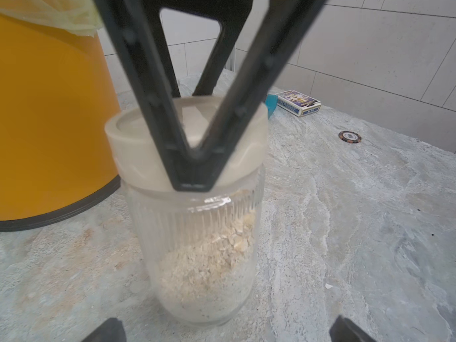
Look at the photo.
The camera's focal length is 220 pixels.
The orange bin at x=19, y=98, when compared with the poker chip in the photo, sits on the left.
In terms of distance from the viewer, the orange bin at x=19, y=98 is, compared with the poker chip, closer.
